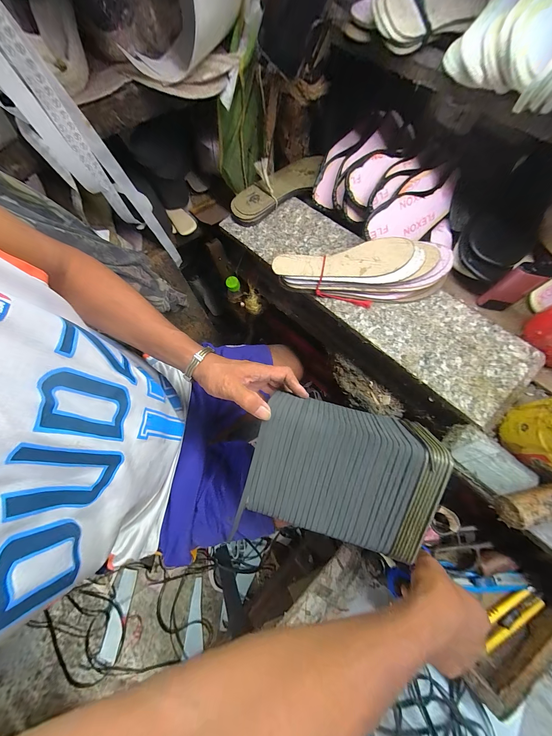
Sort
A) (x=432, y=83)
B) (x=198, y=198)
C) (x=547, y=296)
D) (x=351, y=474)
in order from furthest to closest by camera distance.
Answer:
(x=198, y=198) → (x=547, y=296) → (x=432, y=83) → (x=351, y=474)

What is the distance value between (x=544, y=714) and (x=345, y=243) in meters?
0.797

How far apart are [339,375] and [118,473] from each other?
1.259 ft

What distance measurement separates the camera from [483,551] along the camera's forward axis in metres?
0.389

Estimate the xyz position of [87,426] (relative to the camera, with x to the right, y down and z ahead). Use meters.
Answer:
(-0.198, 0.062, 0.259)

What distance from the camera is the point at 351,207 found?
438 mm

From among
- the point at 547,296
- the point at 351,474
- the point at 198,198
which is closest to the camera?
the point at 351,474

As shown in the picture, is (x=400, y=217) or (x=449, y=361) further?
(x=400, y=217)

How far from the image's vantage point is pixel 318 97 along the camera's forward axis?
0.427 m

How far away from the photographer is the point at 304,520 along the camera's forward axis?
32.1 cm

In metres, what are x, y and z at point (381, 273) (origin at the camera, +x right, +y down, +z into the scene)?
(0.167, -0.150, 0.390)

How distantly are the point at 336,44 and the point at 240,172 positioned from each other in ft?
0.819

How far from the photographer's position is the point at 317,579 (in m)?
0.440

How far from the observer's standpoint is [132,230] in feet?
1.985

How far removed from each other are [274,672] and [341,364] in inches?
15.48

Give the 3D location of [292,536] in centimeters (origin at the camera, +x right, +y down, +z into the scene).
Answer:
(5.6, 56.9, 83.4)

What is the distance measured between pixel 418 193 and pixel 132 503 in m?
0.639

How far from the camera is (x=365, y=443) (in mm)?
297

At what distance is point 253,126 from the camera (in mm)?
476

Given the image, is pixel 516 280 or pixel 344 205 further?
pixel 344 205

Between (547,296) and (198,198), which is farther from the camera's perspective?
(198,198)

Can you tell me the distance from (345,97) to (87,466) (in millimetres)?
724

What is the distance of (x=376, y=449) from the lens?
29.5cm
